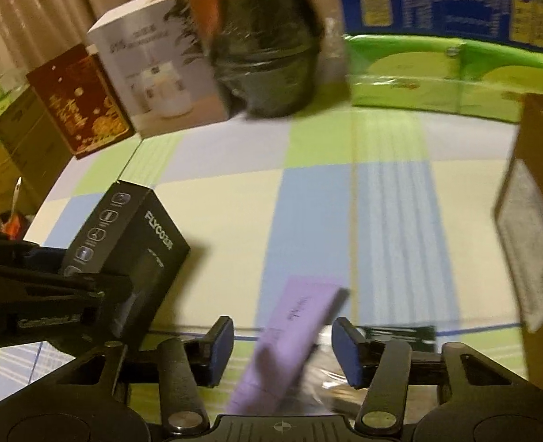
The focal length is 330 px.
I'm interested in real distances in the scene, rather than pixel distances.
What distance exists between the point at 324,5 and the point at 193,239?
30.5 cm

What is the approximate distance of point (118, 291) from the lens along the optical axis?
7.35 inches

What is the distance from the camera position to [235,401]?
171 millimetres

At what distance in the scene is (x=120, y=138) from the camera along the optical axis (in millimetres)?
452

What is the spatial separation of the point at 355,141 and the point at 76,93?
14.47 inches

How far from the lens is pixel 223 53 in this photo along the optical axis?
1.111 ft

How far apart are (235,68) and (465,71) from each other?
0.254 metres

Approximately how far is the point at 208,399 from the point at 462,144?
1.104 feet

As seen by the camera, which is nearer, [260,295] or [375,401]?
[375,401]

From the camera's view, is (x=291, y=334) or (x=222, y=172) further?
(x=222, y=172)

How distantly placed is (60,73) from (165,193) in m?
0.237

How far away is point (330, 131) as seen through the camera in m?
0.357

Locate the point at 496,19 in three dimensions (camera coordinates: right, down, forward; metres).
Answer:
(0.229, -0.216, 0.237)

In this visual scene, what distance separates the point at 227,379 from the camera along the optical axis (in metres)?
0.206

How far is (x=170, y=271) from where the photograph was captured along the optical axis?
0.258m

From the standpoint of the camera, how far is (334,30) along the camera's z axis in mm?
347

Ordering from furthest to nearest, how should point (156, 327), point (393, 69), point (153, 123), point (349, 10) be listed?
point (153, 123) > point (393, 69) > point (349, 10) > point (156, 327)

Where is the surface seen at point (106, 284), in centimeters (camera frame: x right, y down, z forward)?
(-9.7, 3.6, 17.5)

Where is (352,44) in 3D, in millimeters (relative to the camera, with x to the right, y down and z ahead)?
(85, -192, 317)

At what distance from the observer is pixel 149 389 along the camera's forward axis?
0.206 meters

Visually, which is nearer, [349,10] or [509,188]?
[509,188]

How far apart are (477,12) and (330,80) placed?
23.3cm

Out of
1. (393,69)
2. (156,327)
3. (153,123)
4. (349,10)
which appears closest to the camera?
(156,327)
